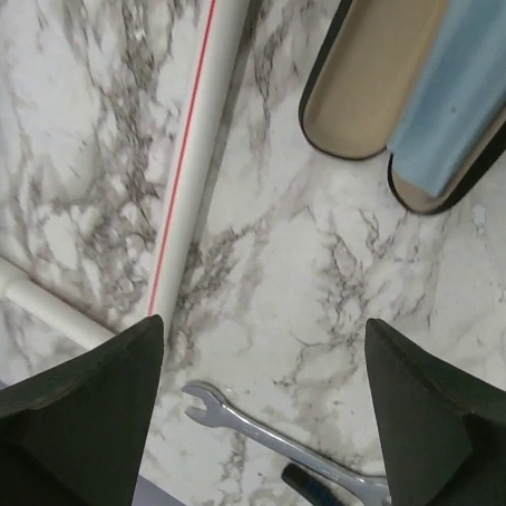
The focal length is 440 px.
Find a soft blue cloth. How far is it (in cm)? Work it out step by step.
Pixel: (488, 44)
Edges: (433, 50), (504, 101)
Span in the image = √((504 − 433)² + (101 − 50)²) = 87 px
Physical span ≈ 4.0 cm
Depth = focal length × physical span / span in the image = 440 × 4.0 / 87 = 20.2 cm
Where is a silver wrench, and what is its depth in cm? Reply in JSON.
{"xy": [370, 489], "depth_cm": 37.0}
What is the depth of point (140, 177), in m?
0.335
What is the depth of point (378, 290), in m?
0.297
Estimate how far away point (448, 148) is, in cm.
21.2
